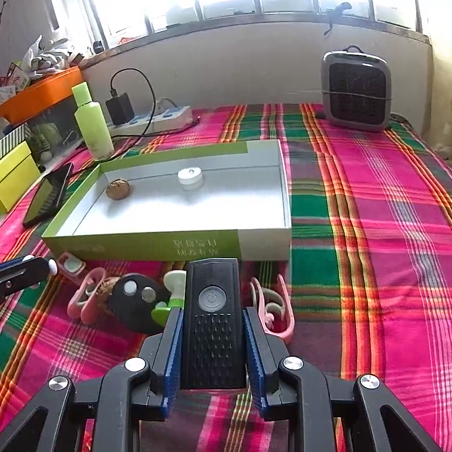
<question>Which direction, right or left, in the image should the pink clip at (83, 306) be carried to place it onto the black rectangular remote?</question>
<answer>Right.</answer>
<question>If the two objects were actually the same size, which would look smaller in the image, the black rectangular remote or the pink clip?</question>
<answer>The pink clip.</answer>
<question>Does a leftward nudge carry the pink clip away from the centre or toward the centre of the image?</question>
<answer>Away from the centre.</answer>
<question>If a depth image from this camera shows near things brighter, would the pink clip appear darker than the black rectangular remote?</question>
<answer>Yes.</answer>
